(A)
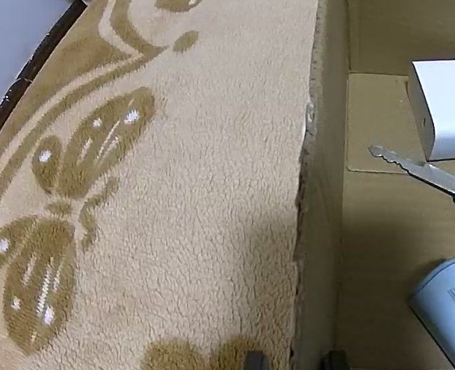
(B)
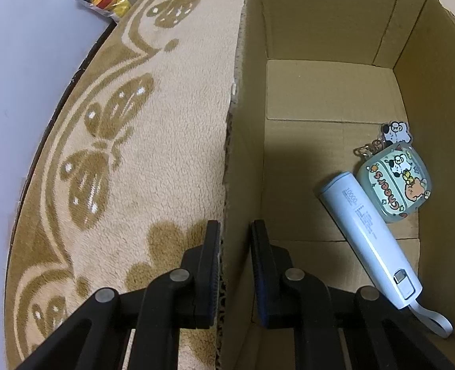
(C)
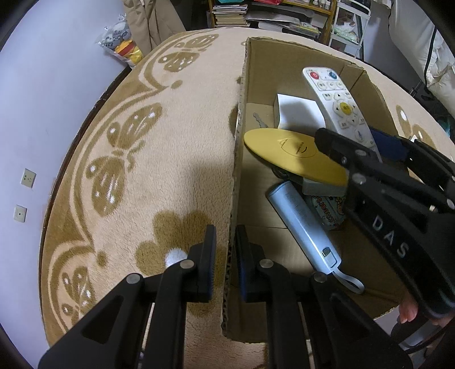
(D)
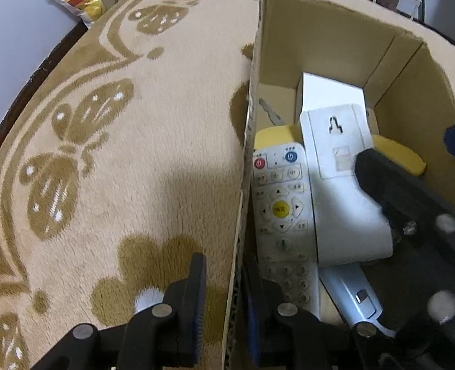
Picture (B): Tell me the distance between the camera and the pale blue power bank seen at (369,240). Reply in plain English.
13.8 centimeters from the camera.

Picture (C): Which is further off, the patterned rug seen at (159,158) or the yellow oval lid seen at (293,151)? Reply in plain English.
That would be the patterned rug.

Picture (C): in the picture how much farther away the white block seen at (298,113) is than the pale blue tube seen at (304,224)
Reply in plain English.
3.0 centimeters, approximately.

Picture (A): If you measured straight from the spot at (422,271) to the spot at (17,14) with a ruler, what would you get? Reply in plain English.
They're about 118.2 centimeters apart.

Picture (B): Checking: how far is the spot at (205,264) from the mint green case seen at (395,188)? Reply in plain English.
That's roughly 14.0 centimeters.

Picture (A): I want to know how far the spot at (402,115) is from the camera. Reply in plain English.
21.3 centimeters from the camera.

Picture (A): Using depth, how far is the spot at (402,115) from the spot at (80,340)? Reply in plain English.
The distance is about 22.0 centimeters.

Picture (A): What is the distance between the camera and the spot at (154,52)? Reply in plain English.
32.1 centimeters or so.

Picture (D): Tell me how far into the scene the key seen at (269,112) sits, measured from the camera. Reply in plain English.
23.0 centimeters, roughly.

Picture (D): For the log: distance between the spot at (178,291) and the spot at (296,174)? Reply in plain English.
The distance is about 10.7 centimeters.

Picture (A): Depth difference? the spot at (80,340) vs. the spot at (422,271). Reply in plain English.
The spot at (80,340) is farther by 4.5 centimeters.

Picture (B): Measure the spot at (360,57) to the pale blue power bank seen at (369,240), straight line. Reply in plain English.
About 16.7 centimeters.

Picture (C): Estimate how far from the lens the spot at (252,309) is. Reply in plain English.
Approximately 15.5 centimeters.

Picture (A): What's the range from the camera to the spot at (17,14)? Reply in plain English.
Around 98.3 centimeters.

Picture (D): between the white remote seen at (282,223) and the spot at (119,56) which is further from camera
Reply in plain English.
The spot at (119,56) is farther.

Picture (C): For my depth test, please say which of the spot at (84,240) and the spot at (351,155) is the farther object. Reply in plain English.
I'd go with the spot at (84,240).

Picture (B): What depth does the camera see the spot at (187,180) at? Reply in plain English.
It's 20.9 centimeters away.

